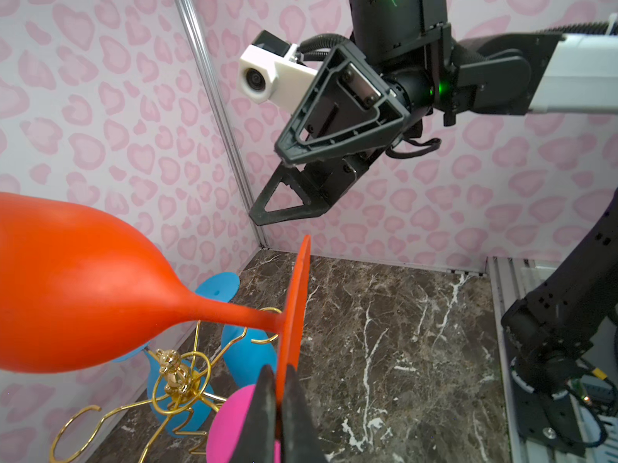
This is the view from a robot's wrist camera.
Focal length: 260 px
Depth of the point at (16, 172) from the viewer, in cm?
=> 41.1 cm
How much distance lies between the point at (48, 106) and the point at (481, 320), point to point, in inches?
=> 38.6 in
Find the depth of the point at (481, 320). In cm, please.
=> 61.1 cm
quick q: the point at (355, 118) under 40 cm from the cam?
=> yep
